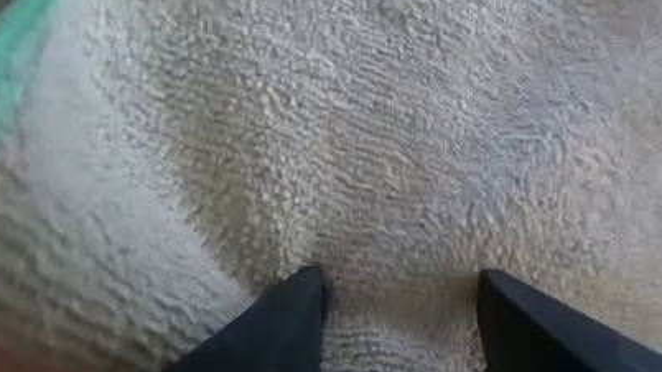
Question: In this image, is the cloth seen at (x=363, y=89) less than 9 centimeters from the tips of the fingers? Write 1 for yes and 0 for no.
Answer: 1

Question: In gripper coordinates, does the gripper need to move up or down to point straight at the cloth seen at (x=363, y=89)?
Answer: up

